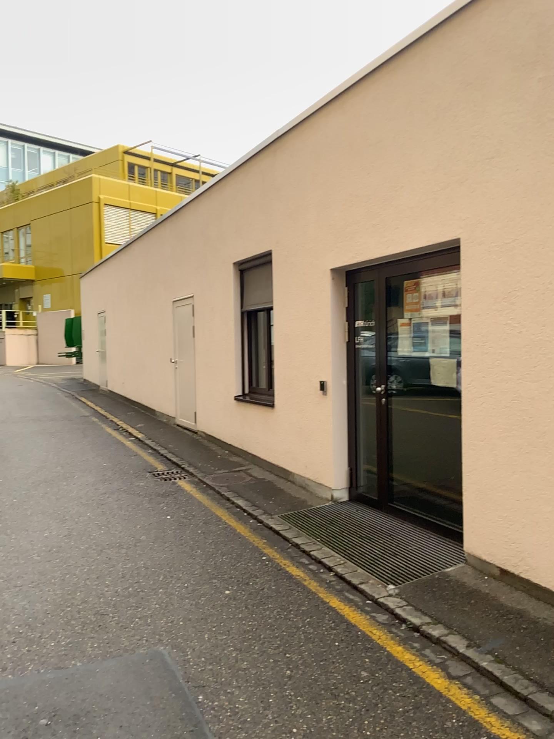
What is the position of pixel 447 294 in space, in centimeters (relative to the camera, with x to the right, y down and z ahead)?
(128, -50, 456)

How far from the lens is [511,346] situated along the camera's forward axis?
12.3ft

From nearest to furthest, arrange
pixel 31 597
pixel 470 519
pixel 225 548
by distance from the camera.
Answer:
pixel 31 597 → pixel 470 519 → pixel 225 548

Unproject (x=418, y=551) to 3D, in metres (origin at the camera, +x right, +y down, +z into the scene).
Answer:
(1.01, 1.34, 4.33)

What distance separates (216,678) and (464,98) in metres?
3.77

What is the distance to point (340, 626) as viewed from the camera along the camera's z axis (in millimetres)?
3375

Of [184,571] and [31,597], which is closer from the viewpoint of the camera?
[31,597]

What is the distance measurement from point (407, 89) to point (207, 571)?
12.4ft

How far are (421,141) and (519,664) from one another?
3427mm

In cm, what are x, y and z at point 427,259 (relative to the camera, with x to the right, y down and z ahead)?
(117, -79, 475)

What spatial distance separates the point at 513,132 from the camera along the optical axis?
12.1 feet

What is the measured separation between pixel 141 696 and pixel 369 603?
150 cm

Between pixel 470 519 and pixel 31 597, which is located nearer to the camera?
pixel 31 597

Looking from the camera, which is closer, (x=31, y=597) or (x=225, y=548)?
(x=31, y=597)

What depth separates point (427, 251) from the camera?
181 inches

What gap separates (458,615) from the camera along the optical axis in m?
3.43

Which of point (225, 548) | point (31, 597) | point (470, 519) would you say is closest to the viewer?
point (31, 597)

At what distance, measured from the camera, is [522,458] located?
3703 mm

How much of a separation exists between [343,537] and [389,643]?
157 cm

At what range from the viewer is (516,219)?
12.1 ft

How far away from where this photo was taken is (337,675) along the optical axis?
2920mm

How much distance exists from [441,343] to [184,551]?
247 cm

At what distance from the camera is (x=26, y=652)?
301cm
